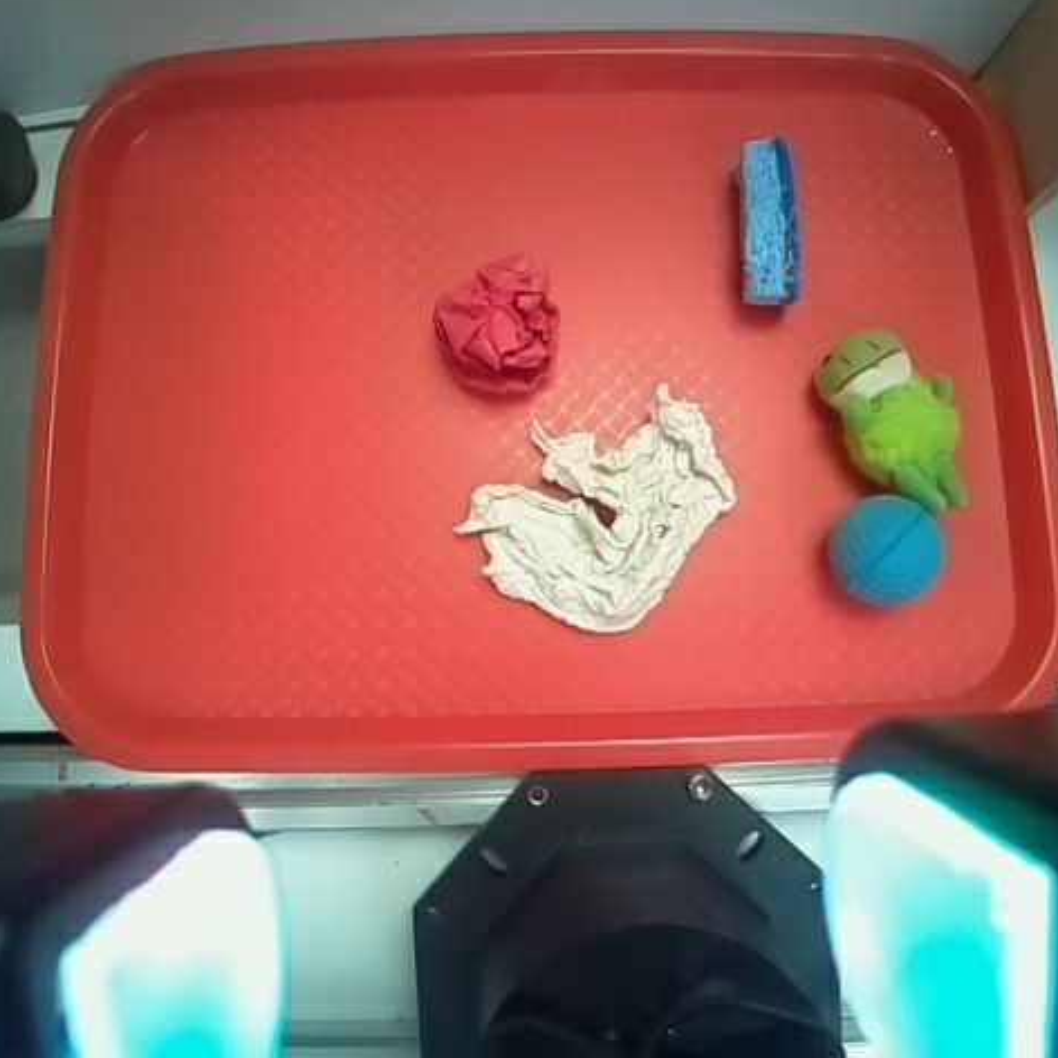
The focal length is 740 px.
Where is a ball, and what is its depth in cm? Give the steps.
Pixel: (886, 548)
Opposite edges: (830, 552), (944, 552)
Size in pixels = 944 - 830 = 114 px
True size: about 4.0 cm
Depth = focal length * true size / size in pixels = 740 * 4.0 / 114 = 26.0 cm
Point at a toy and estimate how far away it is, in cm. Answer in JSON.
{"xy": [895, 415], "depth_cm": 27.0}
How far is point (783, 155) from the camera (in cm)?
28.5
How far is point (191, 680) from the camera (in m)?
0.288
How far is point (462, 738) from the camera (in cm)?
27.9
